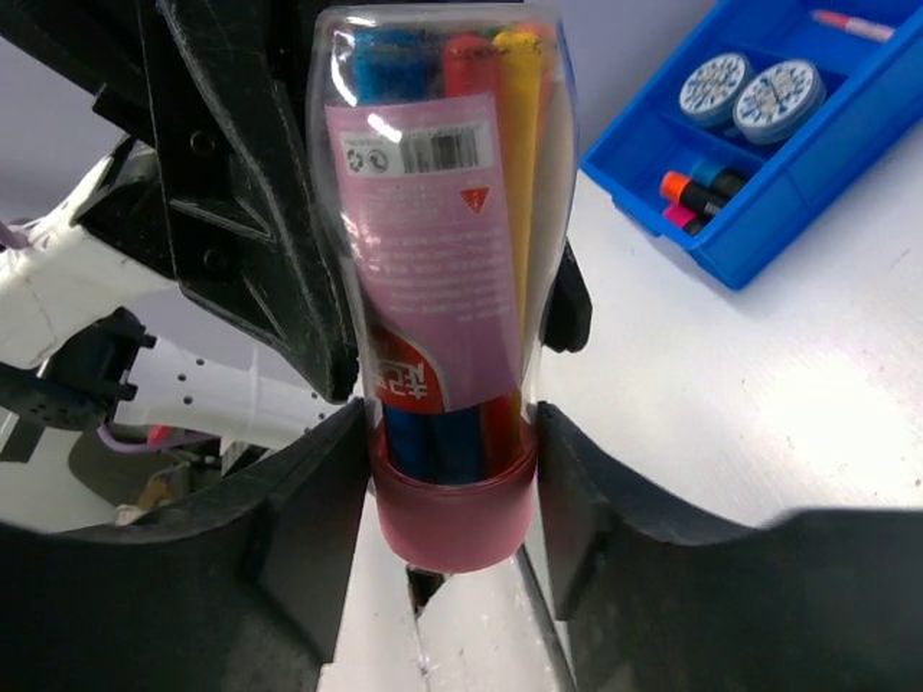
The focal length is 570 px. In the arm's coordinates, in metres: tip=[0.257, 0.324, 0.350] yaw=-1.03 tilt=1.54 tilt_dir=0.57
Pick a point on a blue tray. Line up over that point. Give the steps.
Blue tray: pixel (873, 80)
Going straight down, the gripper lands at: (451, 414)
Error right in the image ~ 0.160 m
Error up in the image ~ 0.307 m
Image right, in the arm's axes = (cos(yaw), sin(yaw)) = (cos(-1.03), sin(-1.03)) = (0.515, -0.857)
Image up, in the arm's axes = (-sin(yaw), cos(yaw)) = (0.857, 0.515)
Move = error right * image right + error up * image up = 0.160 * (0.515, -0.857) + 0.307 * (0.857, 0.515) = (0.345, 0.021) m
Target = tip + move = (0.257, 0.324) + (0.345, 0.021) = (0.602, 0.345) m
Distance to move = sqrt(0.345**2 + 0.021**2) = 0.346 m
Lined up before moving (within 0.02 m)? 0.346 >= 0.02, so no
